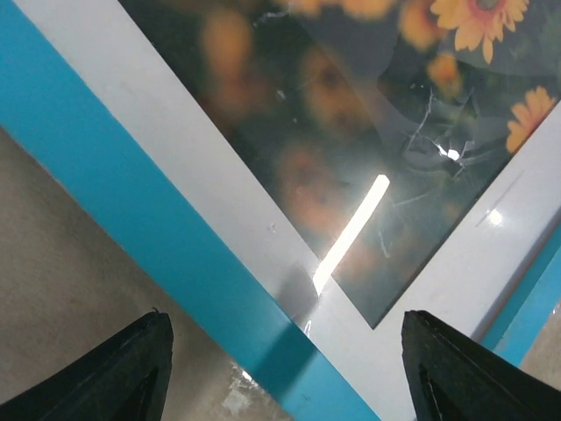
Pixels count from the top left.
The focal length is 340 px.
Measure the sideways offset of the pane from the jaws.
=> 0.7 in right.
